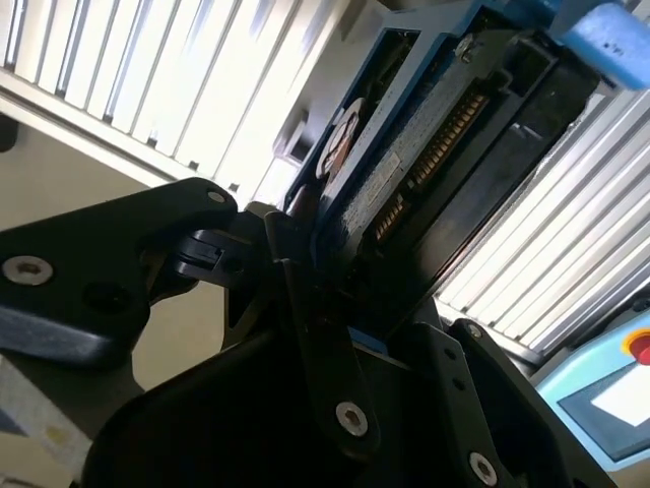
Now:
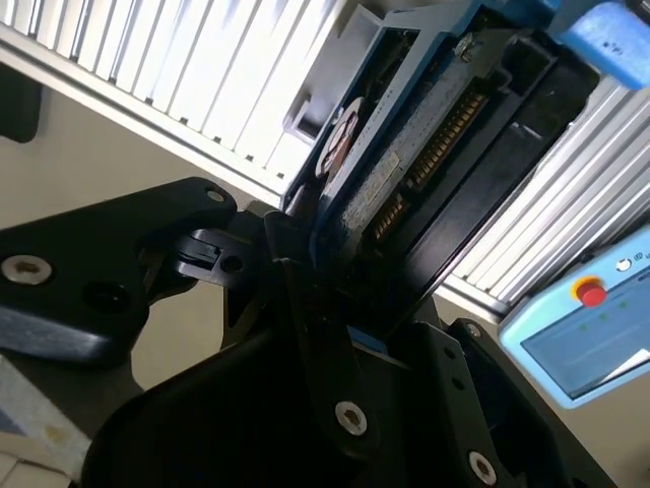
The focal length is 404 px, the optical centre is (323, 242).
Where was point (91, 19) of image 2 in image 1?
[29, 18]
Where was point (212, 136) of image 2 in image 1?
[187, 162]
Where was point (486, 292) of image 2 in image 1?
[516, 340]
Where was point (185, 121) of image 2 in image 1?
[153, 143]
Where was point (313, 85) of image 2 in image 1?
[310, 101]
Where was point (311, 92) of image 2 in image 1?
[308, 108]
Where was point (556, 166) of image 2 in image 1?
[608, 198]
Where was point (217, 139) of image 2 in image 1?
[194, 165]
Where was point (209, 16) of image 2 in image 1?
[179, 14]
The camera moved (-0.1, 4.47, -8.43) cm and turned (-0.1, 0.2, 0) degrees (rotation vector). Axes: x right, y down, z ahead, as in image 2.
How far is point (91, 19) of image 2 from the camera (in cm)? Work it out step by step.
In image 1: (29, 18)
Lens distortion: small
With the camera's turn undone = (29, 18) rotated by (0.1, -0.2, 0) degrees = (27, 17)
Disparity in x = 27 − 91 = -64 px
Pixels from centre = 27 − 323 = -296 px
Depth = (focal length × move right − pixels from centre × move ahead) / disparity = (404 × (-0.1) − (-296) × (-8.43)) / (-64) = (-40.4 − 2495.28) / (-64) = -2535.68 / (-64) = 39.6 cm
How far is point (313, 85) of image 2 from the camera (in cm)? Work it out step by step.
In image 1: (310, 101)
Lens distortion: small
With the camera's turn undone = (310, 101) rotated by (0.1, -0.2, 0) degrees = (309, 100)
Disparity in y = 100 − 85 = 15 px
Pixels from centre = 100 − 242 = -142 px
Depth = (focal length × move down − pixels from centre × move ahead) / disparity = (404 × 4.47 − (-142) × (-8.43)) / 15 = (1805.88 − 1197.06) / 15 = 608.82 / 15 = 40.6 cm
